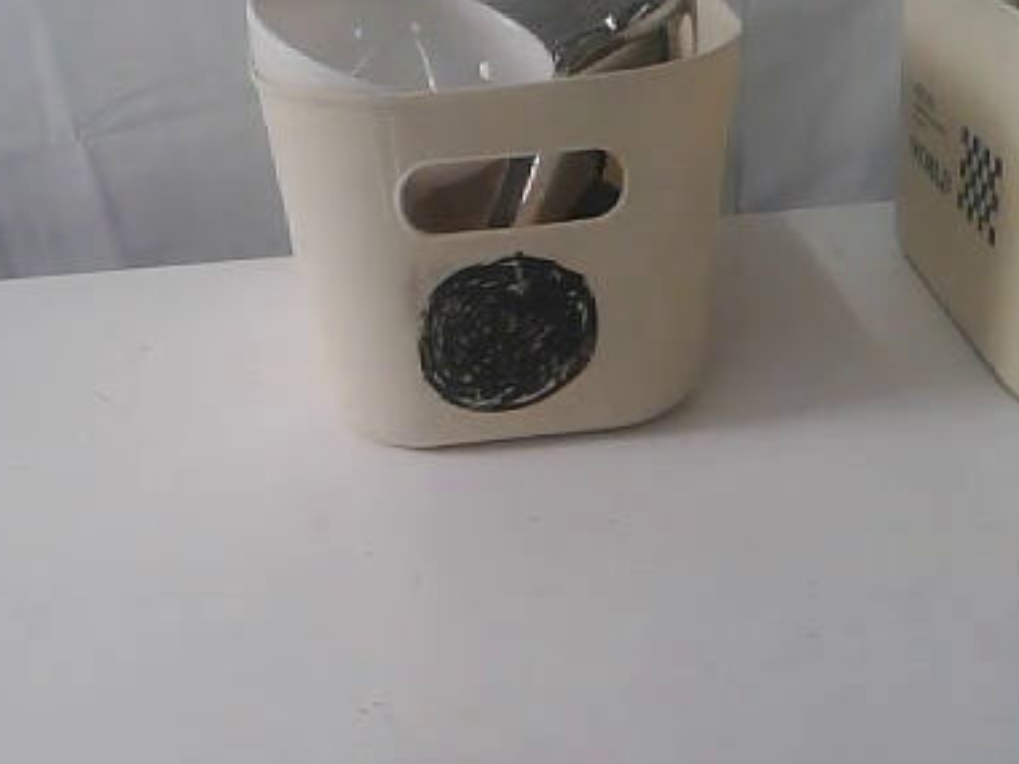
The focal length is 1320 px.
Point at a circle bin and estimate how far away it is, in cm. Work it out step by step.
Location: (548, 328)
Edge pixels: (289, 212), (723, 166)
Size in pixels = √((723 − 289)² + (212 − 166)²) = 436 px
Physical size ≈ 15.7 cm
Distance = focal length × physical size ÷ size in pixels = 1320 × 15.7 ÷ 436 = 47.5 cm
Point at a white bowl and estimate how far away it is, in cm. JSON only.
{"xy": [339, 28], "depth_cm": 50.0}
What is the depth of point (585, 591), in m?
0.440
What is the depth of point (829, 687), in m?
0.390
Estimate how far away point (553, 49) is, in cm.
51.5
